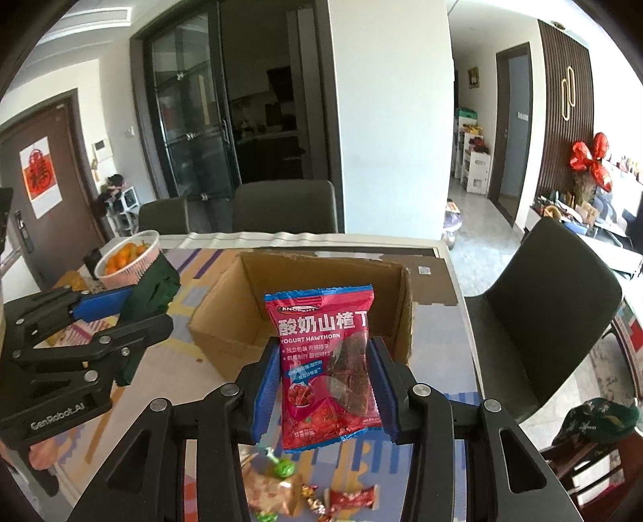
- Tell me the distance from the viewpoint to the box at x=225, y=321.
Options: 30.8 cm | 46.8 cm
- 30.8 cm
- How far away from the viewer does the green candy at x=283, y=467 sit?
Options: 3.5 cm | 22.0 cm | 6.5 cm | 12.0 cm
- 22.0 cm
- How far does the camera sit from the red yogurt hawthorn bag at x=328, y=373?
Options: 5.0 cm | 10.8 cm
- 10.8 cm
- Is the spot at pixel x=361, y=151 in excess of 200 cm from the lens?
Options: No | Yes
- No
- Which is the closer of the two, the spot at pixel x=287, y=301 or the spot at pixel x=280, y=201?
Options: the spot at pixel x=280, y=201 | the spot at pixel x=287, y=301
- the spot at pixel x=287, y=301
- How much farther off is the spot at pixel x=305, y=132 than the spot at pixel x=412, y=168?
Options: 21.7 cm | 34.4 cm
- 21.7 cm
